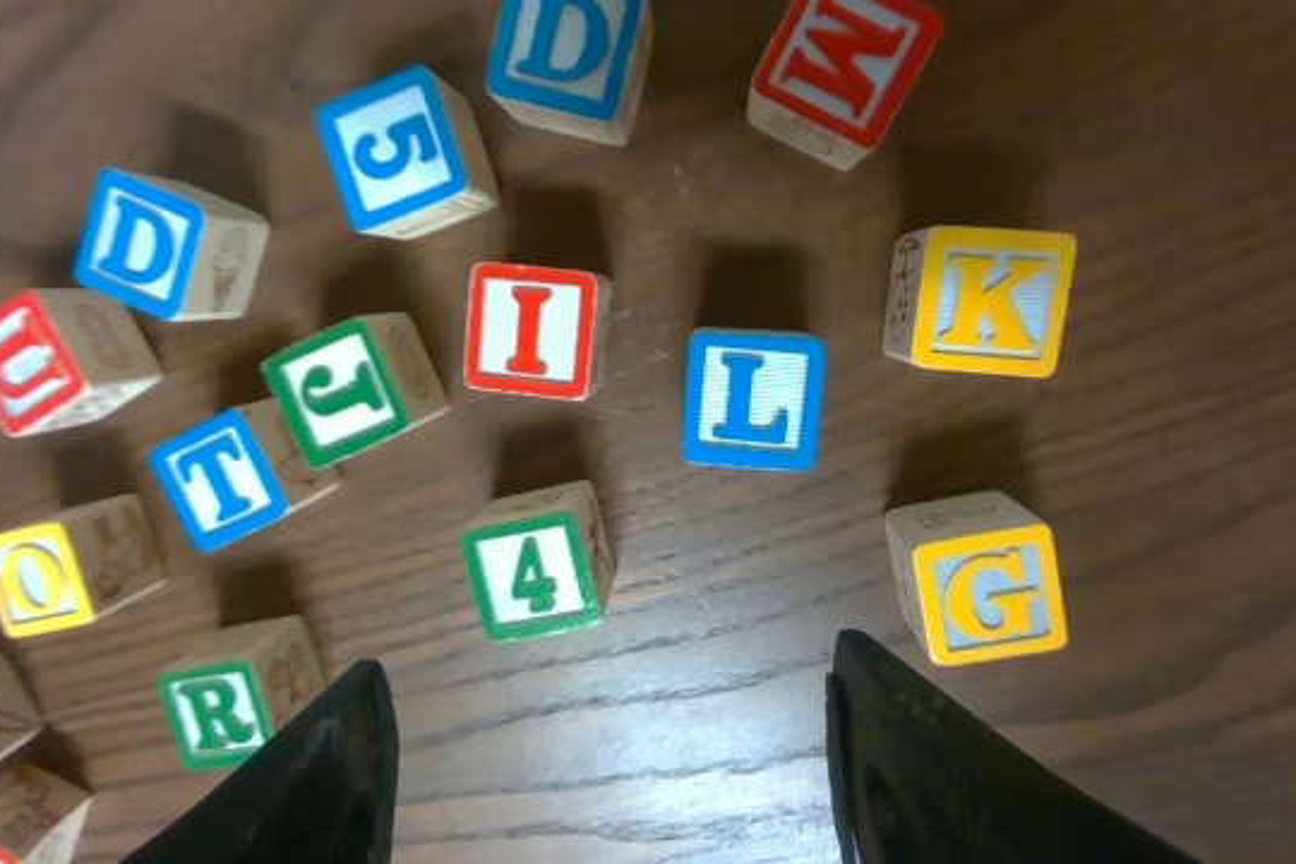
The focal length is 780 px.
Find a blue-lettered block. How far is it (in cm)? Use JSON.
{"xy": [754, 370], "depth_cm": 17.4}
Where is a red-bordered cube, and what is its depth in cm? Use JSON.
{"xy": [536, 322], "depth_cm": 18.0}
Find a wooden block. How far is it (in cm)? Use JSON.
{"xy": [973, 550], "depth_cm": 17.3}
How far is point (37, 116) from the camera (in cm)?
22.2
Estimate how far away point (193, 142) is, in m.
0.22
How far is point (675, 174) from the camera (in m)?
0.20
